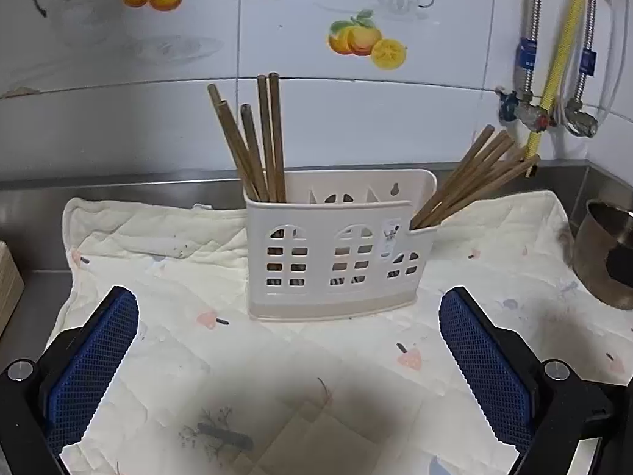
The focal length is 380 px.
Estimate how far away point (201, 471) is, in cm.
21.6
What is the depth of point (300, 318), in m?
0.375
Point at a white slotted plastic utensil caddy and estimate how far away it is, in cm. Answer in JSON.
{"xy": [340, 251], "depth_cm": 34.0}
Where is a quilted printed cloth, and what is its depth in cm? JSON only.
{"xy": [242, 449], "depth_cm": 23.8}
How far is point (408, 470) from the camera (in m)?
0.219
